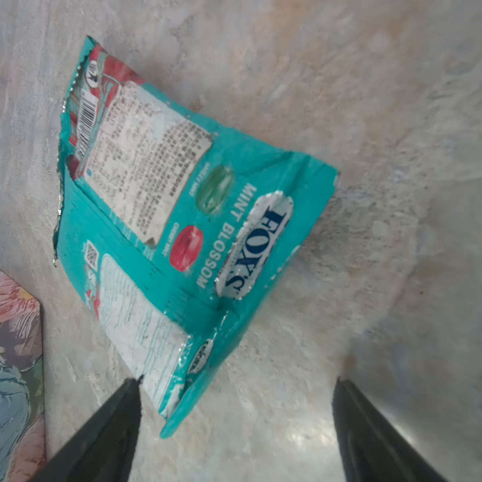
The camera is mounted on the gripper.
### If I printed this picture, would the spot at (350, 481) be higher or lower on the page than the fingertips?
In the picture, the spot at (350, 481) appears lower than the fingertips.

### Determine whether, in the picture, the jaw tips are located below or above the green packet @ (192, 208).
In the picture, the jaw tips are below the green packet @ (192, 208).

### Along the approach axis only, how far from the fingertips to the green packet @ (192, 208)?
I'd say 3.5 cm.

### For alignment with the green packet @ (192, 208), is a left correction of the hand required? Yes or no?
yes

